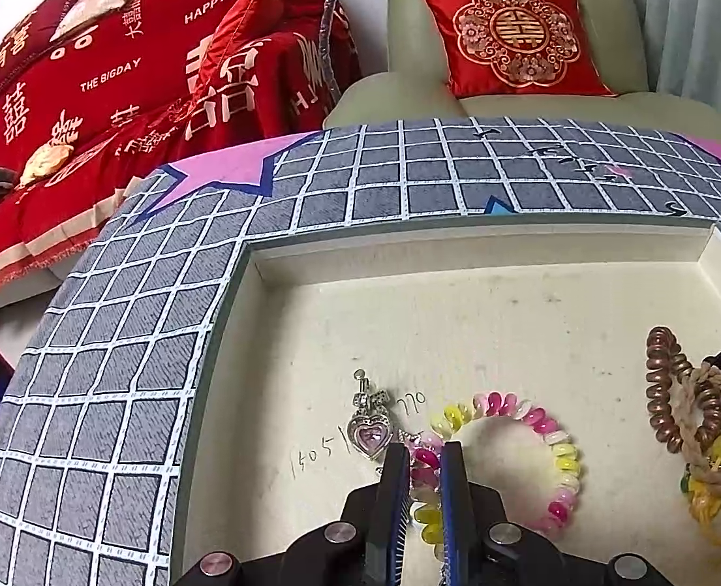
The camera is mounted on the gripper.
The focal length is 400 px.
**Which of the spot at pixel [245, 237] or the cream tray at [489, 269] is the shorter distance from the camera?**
The cream tray at [489, 269]

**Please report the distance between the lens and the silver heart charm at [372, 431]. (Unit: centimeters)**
Approx. 15.2 cm

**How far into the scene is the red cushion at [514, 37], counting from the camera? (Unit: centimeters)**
Approx. 77.2 cm

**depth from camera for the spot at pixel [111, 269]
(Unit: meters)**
Approx. 0.301 m

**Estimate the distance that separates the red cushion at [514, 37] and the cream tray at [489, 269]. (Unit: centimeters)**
Approx. 86.6 cm

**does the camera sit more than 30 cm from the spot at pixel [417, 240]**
No

